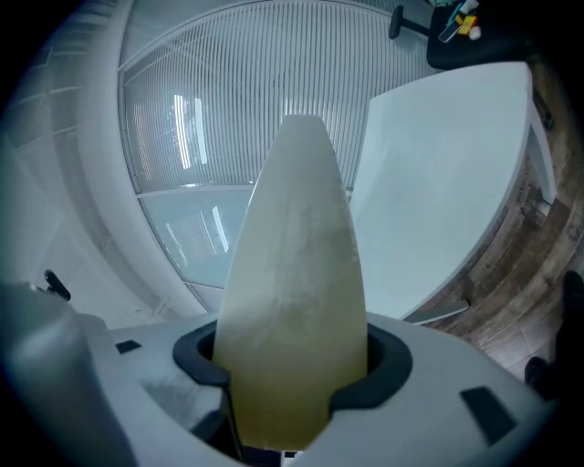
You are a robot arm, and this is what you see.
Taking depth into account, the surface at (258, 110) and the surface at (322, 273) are 0.730 m apart.
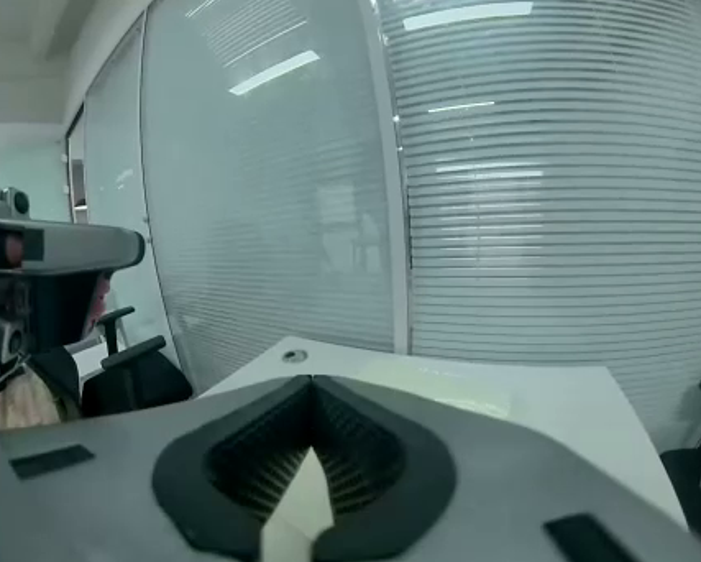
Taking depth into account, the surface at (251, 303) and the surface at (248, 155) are 0.448 m apart.
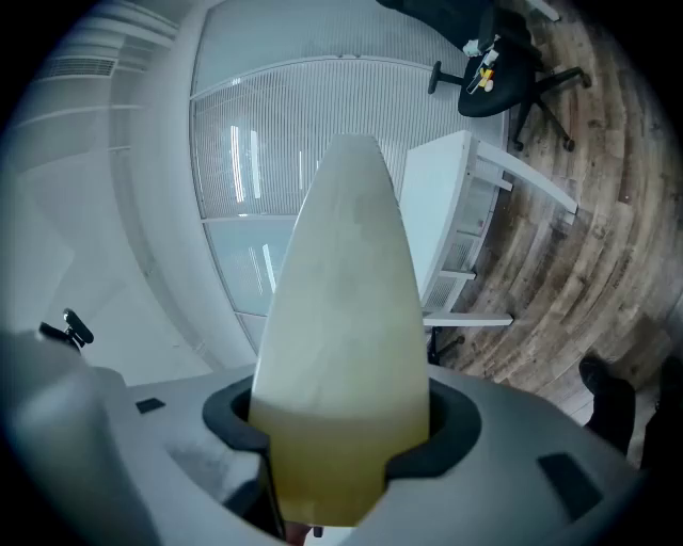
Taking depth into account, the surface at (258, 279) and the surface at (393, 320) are 1.552 m apart.
